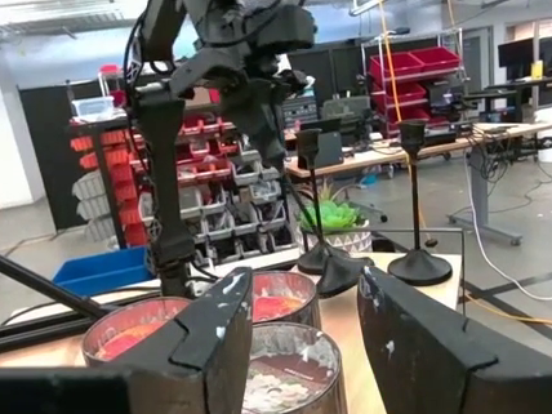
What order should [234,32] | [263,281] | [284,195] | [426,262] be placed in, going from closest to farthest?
1. [263,281]
2. [234,32]
3. [426,262]
4. [284,195]

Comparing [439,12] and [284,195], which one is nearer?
[284,195]

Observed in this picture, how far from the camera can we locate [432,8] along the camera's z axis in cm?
533.9

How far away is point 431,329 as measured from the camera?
0.228 ft

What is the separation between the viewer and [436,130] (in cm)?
281.9

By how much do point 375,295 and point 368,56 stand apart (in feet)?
17.814

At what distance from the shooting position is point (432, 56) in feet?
16.866

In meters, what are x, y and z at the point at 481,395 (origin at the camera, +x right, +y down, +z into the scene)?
(0.027, 0.025, 0.055)

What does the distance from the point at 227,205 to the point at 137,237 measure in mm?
809

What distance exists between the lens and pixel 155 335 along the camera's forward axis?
0.065 metres

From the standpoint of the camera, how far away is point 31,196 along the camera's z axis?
5204mm

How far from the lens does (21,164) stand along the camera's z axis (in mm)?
5135

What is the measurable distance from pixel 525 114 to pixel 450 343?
17.420ft

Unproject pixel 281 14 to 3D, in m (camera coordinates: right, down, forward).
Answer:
(0.005, -0.183, 0.397)

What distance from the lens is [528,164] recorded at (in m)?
4.887

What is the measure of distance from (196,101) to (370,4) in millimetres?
3791

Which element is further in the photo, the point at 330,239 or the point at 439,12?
the point at 439,12

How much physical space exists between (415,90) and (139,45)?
5016mm

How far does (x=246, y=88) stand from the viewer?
1.322 ft

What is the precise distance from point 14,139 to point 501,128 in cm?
529.7

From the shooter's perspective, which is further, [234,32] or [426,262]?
[426,262]

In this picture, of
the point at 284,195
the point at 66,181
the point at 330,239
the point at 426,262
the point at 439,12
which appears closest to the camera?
the point at 426,262

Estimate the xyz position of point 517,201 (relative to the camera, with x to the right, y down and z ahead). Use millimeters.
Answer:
(2139, -44, 3731)
